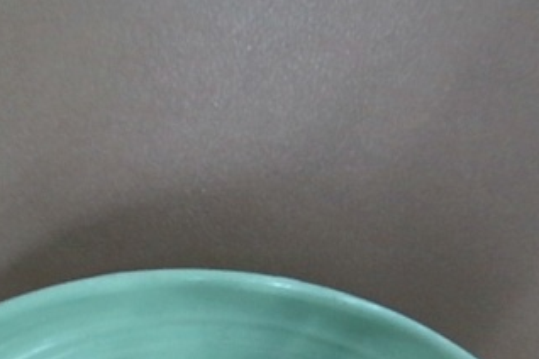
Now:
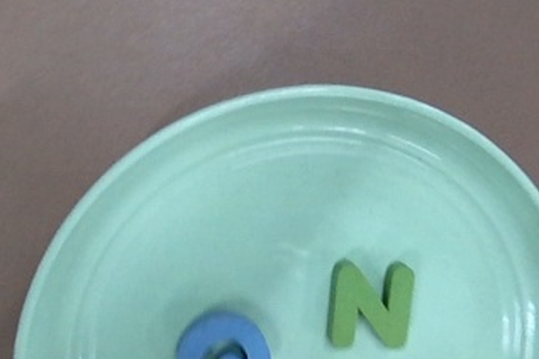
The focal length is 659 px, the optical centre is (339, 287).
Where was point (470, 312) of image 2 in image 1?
out of view
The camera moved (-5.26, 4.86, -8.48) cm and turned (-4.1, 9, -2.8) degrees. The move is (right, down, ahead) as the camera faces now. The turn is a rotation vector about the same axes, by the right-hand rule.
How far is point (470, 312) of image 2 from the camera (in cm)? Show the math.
In image 1: out of view, so can't triangulate
Depth: about 25.5 cm
